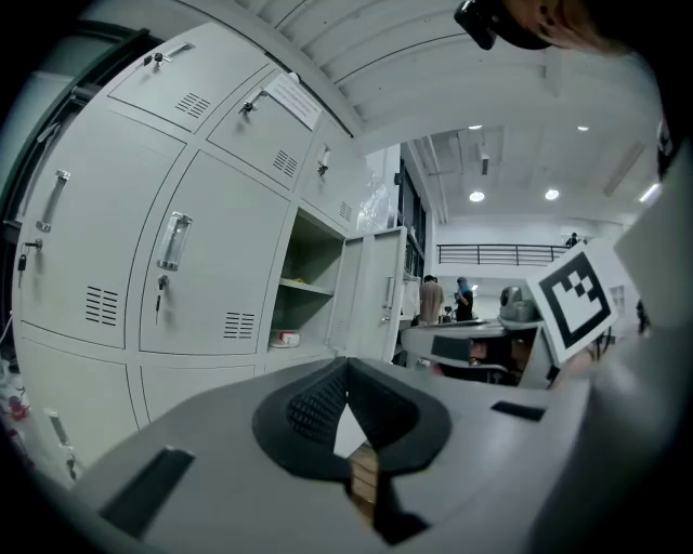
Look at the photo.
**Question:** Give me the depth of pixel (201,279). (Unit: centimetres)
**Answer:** 26.9 cm

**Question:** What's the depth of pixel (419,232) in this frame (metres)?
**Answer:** 5.061 m

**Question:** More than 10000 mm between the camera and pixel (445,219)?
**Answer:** no

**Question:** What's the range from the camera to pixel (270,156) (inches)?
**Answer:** 14.1 in

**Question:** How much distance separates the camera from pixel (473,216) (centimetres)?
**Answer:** 532.1 cm

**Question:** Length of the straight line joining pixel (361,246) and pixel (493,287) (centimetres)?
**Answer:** 640.0 cm

